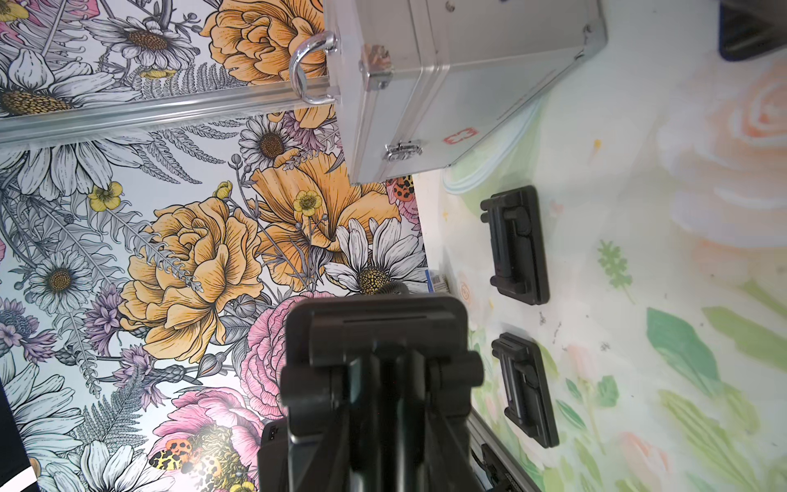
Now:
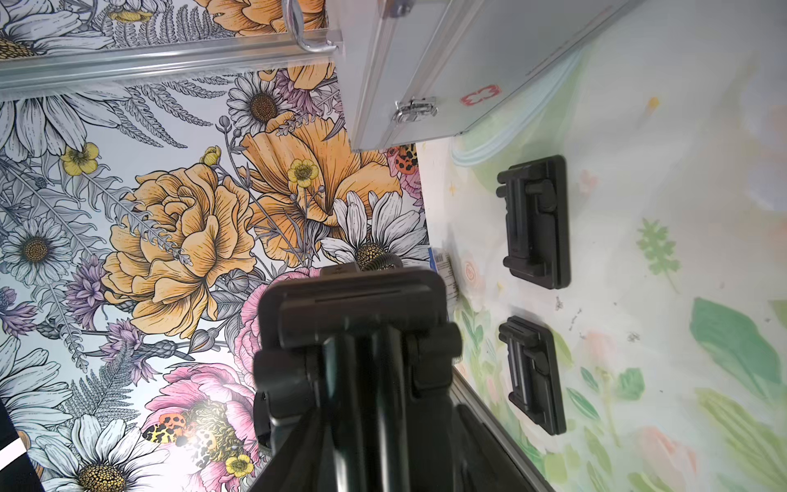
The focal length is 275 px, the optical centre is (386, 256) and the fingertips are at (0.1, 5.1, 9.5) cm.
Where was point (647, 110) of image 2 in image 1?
[594, 150]
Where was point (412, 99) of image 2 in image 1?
[400, 142]
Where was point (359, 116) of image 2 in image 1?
[354, 157]
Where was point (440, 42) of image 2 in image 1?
[417, 102]
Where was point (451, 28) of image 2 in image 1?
[424, 92]
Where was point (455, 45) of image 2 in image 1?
[429, 103]
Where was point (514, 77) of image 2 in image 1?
[487, 121]
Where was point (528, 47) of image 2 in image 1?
[493, 100]
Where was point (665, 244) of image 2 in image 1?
[619, 261]
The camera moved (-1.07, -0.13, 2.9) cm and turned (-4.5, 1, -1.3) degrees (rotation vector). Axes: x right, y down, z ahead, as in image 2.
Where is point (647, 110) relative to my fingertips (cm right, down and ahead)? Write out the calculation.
In image 1: (594, 150)
Lens distortion: small
Corrected for the turn = (594, 150) rotated by (4.5, -1, 1.3) degrees = (596, 131)
Shift in x = 596 - 647 = -51 px
Pixels from centre = 596 - 386 = 210 px
Depth = (focal length * move right - pixels from centre * move ahead) / shift = (275 * (-1.07) - 210 * 2.9) / (-51) = (-294.25 - 609) / (-51) = -903.25 / (-51) = 17.7 cm
Right of the camera ~ 16.8 cm
Down from the camera ~ -8.8 cm
Offset = (right, down, depth) - fingertips = (16.8, -8.8, 17.7) - (0.1, 5.1, 9.5) = (16.7, -13.9, 8.2) cm
Between the fingers? no
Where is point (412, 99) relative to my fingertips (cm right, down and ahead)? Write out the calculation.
In image 1: (400, 142)
Lens distortion: small, but non-square pixels can throw off triangulation
Depth by eye ~ 22.9 cm
Right of the camera ~ 2.2 cm
Down from the camera ~ -12.2 cm
Offset = (right, down, depth) - fingertips = (2.2, -12.2, 22.9) - (0.1, 5.1, 9.5) = (2.1, -17.3, 13.4) cm
Between the fingers? no
